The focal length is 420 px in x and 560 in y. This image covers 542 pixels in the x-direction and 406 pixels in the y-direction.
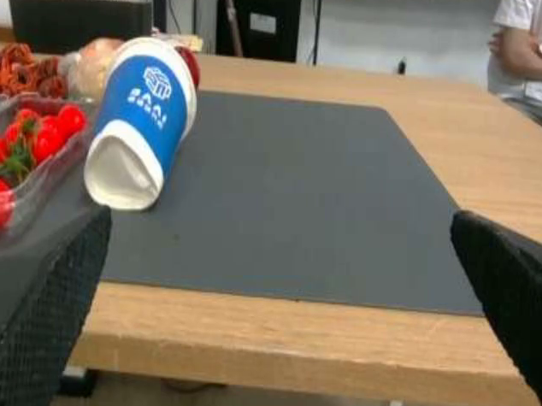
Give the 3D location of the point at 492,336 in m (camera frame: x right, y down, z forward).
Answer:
(0.130, 0.059, 0.251)

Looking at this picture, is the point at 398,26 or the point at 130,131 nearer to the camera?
the point at 130,131

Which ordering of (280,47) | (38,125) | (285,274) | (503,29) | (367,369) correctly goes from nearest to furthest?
(367,369), (285,274), (38,125), (503,29), (280,47)

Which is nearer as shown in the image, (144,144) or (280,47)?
(144,144)

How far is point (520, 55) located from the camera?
1701 millimetres

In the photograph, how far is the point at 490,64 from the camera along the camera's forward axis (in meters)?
1.905

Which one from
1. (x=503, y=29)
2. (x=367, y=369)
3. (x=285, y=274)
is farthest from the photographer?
(x=503, y=29)

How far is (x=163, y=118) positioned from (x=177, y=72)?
0.050 meters

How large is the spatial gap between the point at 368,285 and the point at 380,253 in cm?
3.7

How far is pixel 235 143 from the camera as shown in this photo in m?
0.453

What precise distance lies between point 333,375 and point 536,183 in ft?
1.089

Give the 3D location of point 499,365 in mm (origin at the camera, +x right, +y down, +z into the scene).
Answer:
(125, 67, 233)

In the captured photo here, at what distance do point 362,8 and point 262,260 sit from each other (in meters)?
2.724

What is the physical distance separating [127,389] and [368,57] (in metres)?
2.325

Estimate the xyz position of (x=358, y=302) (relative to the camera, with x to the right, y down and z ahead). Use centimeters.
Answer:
(5.4, 4.6, 26.2)

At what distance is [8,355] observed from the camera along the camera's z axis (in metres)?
0.067

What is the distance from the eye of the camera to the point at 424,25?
279.9 centimetres

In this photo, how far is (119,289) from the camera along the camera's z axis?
0.249m

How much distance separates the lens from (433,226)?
0.347m

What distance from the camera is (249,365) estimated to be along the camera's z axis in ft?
0.738

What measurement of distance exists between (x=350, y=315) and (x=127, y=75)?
0.234 m

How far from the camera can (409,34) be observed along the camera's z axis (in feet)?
9.247

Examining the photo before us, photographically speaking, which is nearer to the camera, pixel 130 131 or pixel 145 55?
pixel 130 131
